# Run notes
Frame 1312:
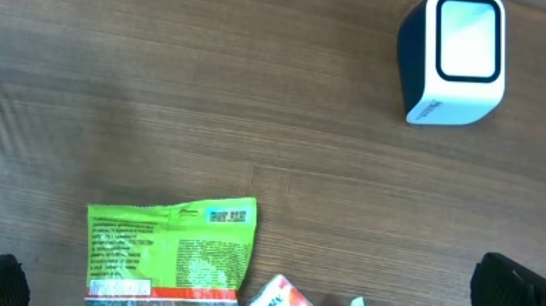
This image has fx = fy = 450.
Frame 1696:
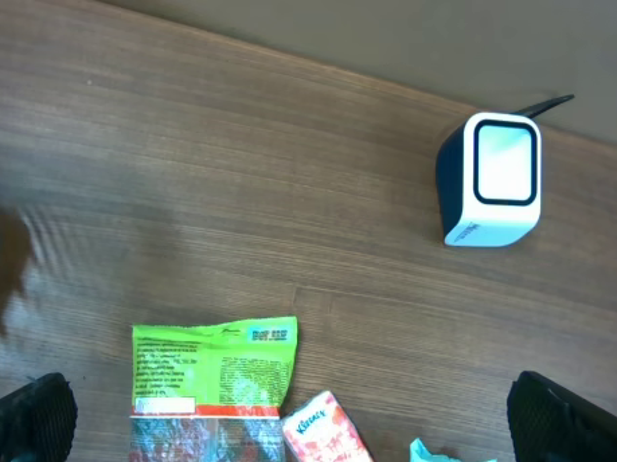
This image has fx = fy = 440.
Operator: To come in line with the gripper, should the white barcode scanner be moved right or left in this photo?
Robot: Left.
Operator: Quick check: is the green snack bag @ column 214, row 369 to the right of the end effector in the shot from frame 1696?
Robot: No.
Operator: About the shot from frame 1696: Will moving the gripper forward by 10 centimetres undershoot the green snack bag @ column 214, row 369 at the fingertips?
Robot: Yes.
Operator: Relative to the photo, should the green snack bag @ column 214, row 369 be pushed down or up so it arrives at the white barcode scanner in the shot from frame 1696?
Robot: Up.
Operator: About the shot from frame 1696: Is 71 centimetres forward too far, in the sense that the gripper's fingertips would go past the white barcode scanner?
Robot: Yes.
